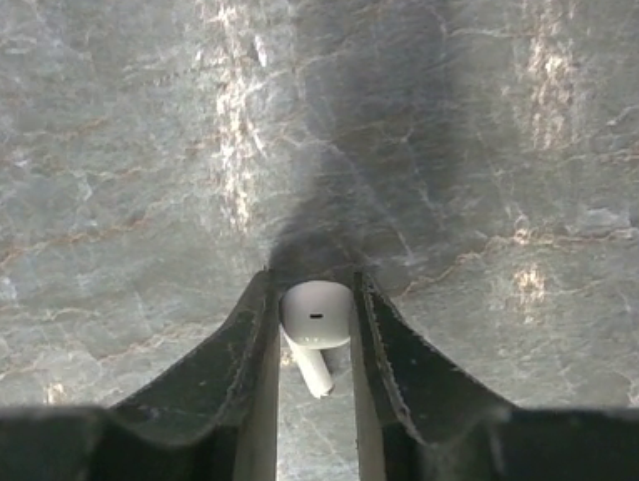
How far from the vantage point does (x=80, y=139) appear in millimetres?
147

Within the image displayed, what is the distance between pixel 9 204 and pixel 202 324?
2.16 inches

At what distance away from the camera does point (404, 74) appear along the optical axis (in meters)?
0.131

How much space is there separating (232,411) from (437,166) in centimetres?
7.9

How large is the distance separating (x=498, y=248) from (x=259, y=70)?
0.065 metres

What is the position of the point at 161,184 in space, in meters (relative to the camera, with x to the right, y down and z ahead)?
(-0.036, -0.013, 0.149)

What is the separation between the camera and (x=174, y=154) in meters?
0.146

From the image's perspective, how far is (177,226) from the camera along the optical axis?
153mm

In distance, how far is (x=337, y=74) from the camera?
0.133m

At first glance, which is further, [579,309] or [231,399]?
[579,309]

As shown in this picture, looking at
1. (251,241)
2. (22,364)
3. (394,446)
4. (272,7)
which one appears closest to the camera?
(394,446)

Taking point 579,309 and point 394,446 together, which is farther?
point 579,309

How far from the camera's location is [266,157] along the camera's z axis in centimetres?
14.3

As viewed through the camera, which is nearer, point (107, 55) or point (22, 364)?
point (107, 55)

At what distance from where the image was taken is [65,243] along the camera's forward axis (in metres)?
0.159

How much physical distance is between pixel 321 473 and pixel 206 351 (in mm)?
93

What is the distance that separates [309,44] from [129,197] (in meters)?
0.056

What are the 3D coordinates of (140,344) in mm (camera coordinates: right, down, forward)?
(-46, 26, 169)

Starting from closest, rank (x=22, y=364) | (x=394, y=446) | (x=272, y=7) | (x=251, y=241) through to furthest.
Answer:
1. (x=394, y=446)
2. (x=272, y=7)
3. (x=251, y=241)
4. (x=22, y=364)

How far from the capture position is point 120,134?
145 mm

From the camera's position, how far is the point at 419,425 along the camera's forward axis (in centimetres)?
6.9

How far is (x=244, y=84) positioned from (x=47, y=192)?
56 mm

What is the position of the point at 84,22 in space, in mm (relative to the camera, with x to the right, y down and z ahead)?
(-50, -46, 135)
